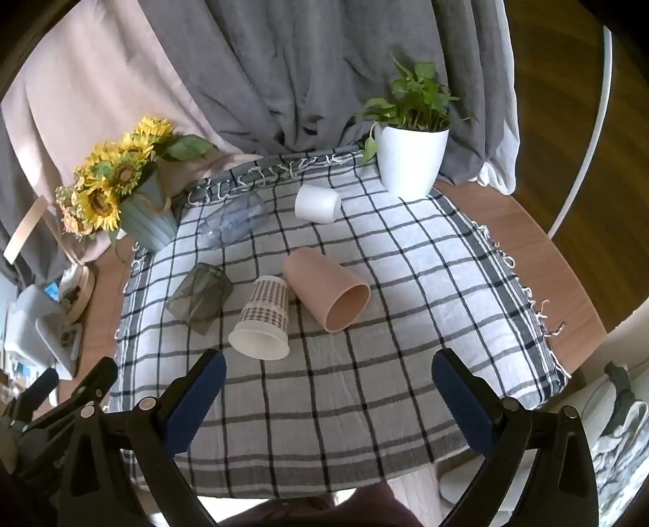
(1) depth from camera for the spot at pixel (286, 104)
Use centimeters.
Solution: 42.9 cm
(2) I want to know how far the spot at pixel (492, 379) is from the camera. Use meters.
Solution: 0.252 m
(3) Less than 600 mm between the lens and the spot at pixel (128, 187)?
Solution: yes
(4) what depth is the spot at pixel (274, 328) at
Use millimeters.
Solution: 271 mm
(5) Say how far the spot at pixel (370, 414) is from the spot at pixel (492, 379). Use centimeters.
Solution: 16.5 cm
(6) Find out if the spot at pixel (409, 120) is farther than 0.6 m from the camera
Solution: no
